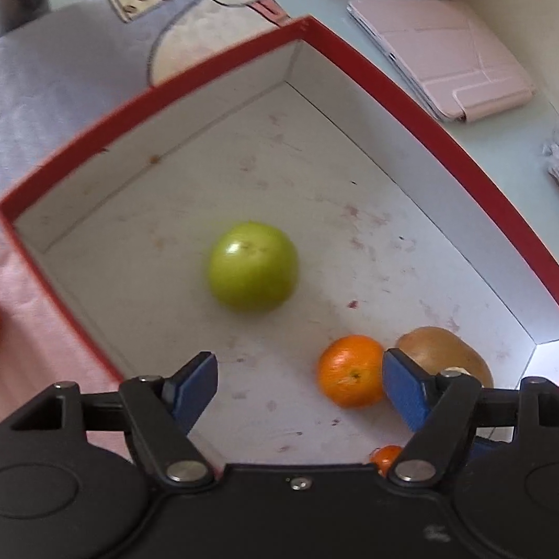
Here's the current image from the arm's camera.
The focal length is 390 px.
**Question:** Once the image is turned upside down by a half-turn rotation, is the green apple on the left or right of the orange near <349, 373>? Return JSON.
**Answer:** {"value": "right"}

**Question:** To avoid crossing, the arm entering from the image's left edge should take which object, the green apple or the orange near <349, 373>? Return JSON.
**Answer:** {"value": "the green apple"}

